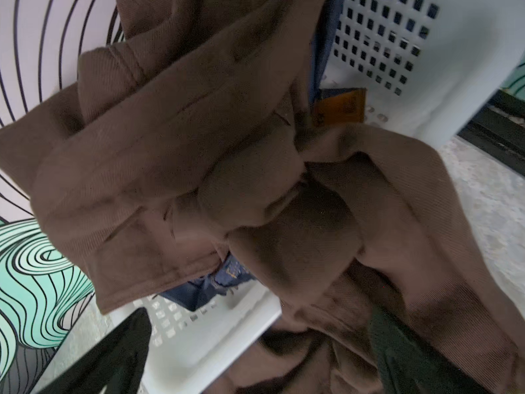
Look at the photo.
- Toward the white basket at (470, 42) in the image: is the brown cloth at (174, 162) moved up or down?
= up
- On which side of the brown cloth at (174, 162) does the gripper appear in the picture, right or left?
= right
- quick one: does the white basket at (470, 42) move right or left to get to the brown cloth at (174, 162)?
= left
